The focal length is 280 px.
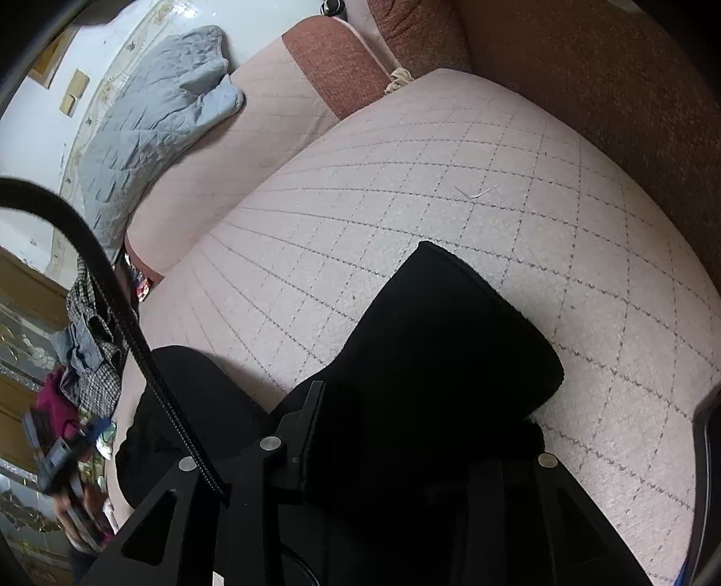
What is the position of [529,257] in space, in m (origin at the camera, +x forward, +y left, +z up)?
(0.139, -0.099, 0.036)

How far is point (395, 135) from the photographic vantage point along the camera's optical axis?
0.268m

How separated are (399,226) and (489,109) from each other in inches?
7.77

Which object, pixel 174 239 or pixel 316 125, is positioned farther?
pixel 174 239

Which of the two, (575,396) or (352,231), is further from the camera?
(352,231)

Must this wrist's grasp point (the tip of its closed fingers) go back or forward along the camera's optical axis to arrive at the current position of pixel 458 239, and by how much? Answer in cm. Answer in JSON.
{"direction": "forward", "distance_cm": 4.2}

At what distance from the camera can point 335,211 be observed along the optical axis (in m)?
0.257

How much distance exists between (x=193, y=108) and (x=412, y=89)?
39.2 centimetres

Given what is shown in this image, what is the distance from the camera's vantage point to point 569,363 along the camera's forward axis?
106mm

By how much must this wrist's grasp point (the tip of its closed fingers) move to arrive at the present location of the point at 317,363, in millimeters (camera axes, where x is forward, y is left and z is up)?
(63, 32, 5)

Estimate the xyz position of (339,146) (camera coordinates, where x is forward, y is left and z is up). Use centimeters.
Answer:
(32.7, 3.1, 23.4)

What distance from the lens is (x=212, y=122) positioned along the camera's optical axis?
34.9 centimetres

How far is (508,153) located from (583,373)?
0.612 ft

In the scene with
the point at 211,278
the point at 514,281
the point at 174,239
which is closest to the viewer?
the point at 514,281

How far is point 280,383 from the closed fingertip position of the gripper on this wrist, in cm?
9.9

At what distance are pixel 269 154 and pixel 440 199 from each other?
396mm

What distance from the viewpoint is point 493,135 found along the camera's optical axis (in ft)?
0.649

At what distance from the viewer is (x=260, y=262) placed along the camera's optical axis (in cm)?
29.7

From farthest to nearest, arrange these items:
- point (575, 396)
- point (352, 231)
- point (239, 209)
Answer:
point (239, 209), point (352, 231), point (575, 396)

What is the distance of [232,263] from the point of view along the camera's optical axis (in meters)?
0.343

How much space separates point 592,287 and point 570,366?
47 millimetres

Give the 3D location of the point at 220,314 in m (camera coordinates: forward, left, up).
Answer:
(0.305, 0.172, 0.004)

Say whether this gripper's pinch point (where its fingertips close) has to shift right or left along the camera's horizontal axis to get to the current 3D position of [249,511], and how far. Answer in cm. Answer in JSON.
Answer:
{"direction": "left", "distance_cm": 2.6}

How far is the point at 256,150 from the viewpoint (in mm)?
423

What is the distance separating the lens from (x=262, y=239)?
319mm

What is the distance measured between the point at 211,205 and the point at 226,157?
120mm

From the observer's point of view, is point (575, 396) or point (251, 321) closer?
point (575, 396)
